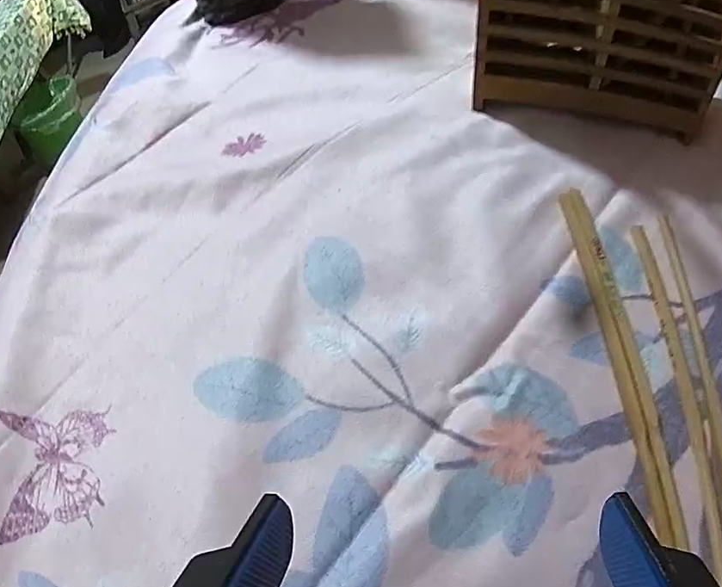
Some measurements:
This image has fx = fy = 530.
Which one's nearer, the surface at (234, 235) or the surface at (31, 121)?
surface at (234, 235)
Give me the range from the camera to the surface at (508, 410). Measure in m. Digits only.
0.190
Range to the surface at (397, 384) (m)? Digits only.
0.201
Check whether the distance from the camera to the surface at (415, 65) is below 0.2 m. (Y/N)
N
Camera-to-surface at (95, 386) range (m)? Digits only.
0.214
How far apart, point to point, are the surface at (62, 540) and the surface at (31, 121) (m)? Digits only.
1.638
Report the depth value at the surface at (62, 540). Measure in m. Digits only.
0.176
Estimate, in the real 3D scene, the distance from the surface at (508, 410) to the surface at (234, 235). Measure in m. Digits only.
0.152
